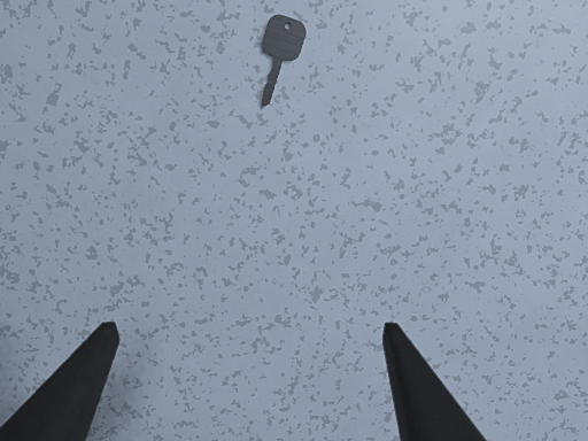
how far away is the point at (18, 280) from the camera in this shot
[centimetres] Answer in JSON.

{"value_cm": 36.3}

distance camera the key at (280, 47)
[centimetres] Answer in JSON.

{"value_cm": 32.6}

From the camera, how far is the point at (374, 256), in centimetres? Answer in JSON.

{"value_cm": 36.1}

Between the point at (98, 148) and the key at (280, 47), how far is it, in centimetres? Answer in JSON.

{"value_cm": 13.9}

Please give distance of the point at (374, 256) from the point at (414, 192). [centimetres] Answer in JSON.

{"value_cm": 5.3}

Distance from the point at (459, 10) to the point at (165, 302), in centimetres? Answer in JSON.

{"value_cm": 28.0}

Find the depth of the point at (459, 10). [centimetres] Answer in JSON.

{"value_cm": 32.5}

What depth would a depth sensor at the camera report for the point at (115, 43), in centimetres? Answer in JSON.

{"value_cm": 32.8}

